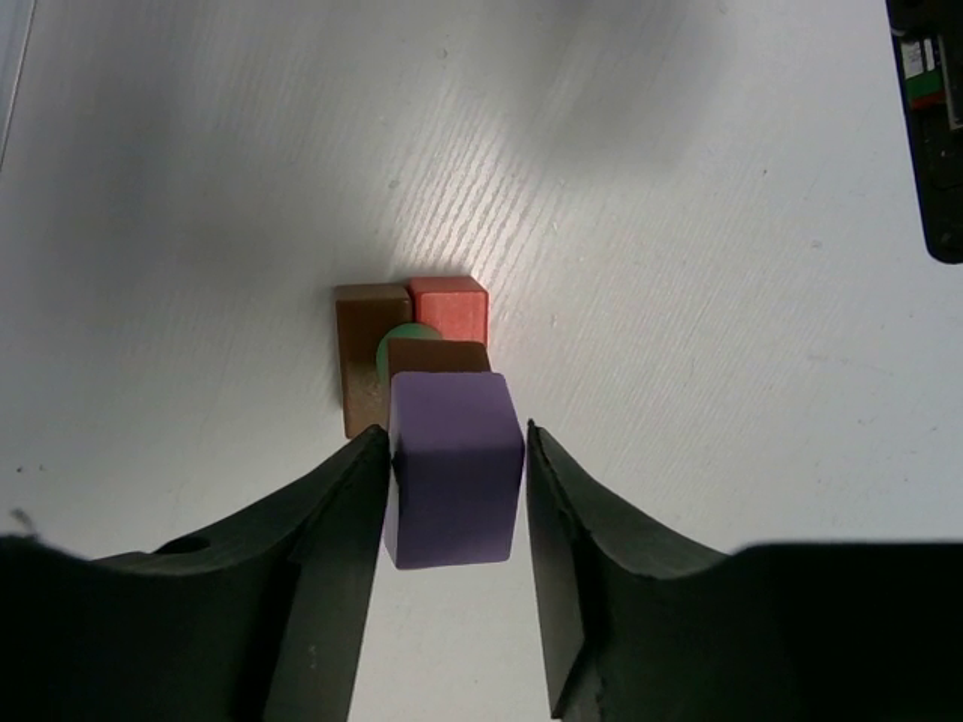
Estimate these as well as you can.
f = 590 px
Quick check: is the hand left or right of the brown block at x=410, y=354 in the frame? right
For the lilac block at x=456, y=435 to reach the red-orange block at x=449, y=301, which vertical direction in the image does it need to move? up
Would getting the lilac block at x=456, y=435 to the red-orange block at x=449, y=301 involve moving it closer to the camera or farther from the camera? farther
